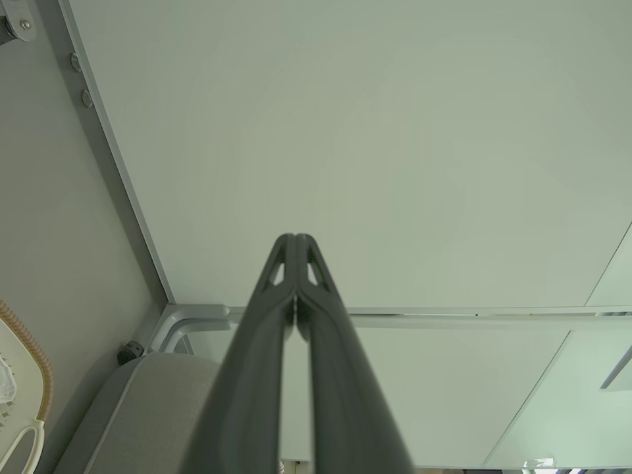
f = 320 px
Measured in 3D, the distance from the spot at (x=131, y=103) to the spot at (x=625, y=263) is 1.160 m.
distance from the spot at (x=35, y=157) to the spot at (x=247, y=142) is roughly 0.387 m
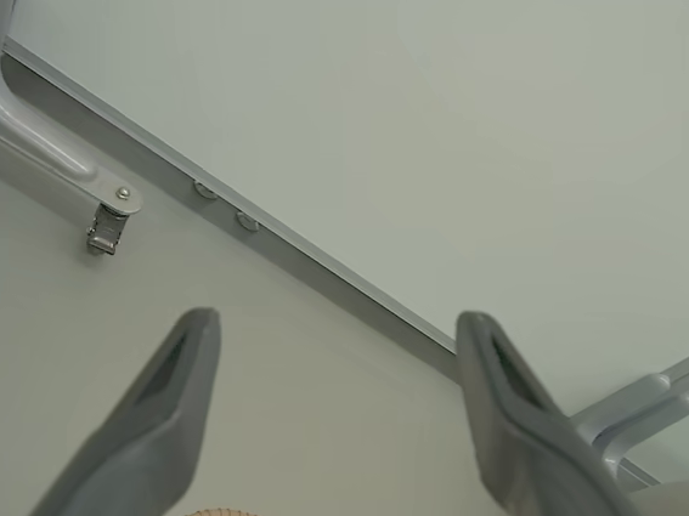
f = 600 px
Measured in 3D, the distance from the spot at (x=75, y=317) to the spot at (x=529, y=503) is 0.598 m.
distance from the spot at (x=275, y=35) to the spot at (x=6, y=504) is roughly 0.506 m
